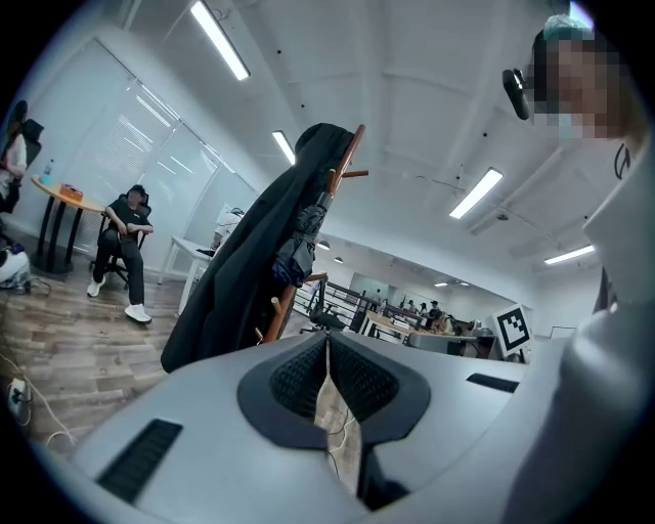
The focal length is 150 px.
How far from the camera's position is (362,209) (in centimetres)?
392.2

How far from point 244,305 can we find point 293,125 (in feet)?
11.81

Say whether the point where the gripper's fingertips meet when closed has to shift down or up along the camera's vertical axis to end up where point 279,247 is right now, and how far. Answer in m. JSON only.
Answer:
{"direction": "up", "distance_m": 0.091}

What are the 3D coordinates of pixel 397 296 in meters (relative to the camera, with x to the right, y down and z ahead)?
(2.235, 1.185, 4.725)

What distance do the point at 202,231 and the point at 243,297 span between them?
325.1 centimetres

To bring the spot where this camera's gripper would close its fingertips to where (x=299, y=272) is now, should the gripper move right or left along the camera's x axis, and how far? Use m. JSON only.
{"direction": "left", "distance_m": 0.080}

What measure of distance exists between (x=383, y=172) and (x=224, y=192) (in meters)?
3.45

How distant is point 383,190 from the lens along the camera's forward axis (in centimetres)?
361.3

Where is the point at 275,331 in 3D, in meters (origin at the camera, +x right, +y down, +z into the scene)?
(-0.160, 0.214, 0.428)

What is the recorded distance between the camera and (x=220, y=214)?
2.82 meters

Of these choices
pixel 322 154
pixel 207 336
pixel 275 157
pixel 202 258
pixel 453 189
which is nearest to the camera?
pixel 207 336

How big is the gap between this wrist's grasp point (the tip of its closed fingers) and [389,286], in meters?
5.16

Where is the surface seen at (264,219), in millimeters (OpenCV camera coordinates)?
(-166, -105, 375)

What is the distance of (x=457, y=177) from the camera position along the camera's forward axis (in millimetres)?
2235

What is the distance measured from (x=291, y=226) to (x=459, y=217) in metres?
2.94

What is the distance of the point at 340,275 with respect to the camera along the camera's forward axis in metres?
5.07

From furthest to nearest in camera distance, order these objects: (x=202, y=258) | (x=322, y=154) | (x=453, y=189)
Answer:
(x=453, y=189)
(x=202, y=258)
(x=322, y=154)

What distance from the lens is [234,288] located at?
0.34 meters

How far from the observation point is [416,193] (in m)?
3.18

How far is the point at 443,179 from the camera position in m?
2.49

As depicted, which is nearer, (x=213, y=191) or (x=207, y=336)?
(x=207, y=336)

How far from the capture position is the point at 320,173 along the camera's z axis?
0.48 meters

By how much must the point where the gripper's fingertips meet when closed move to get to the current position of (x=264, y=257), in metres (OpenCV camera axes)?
(-0.181, -0.060, 0.286)

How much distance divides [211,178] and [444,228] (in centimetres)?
539.5

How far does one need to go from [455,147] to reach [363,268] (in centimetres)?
401.6

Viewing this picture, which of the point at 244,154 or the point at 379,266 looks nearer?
the point at 244,154

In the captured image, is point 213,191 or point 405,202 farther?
point 405,202
